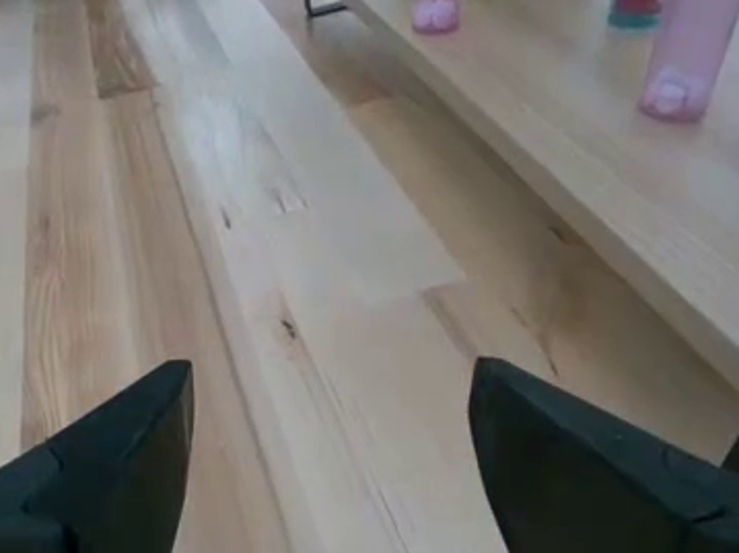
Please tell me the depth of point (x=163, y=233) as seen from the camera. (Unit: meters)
About 0.300 m.
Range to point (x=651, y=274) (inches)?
About 8.2 in.
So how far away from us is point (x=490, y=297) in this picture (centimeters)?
About 26.3 cm.
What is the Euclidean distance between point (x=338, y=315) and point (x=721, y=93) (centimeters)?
About 16.9 cm.
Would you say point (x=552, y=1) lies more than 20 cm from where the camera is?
Yep.
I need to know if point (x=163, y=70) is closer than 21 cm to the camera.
Nope.
